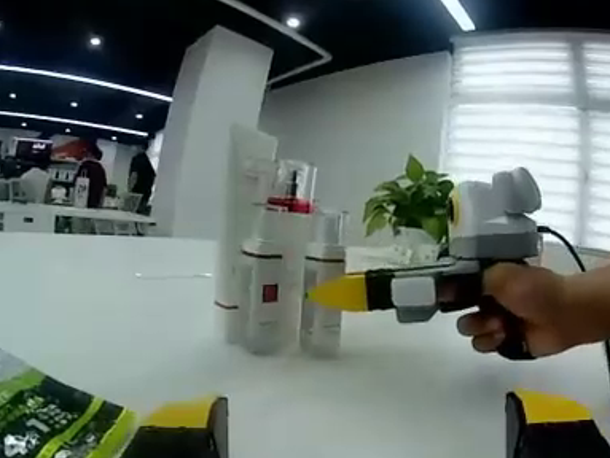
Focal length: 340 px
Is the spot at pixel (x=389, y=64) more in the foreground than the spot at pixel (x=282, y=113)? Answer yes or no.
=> Yes.
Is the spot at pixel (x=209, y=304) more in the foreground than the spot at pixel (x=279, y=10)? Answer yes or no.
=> Yes.
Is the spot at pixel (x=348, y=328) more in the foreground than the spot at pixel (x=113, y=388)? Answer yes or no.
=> No.
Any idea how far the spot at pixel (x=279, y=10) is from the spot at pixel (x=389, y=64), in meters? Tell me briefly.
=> Looks like 1.17 m.
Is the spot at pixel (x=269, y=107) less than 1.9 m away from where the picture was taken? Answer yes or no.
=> No.
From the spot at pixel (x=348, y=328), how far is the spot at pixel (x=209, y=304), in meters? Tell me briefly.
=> It comes to 0.17 m.
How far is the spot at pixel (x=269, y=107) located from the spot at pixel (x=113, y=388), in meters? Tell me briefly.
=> Around 4.17 m.
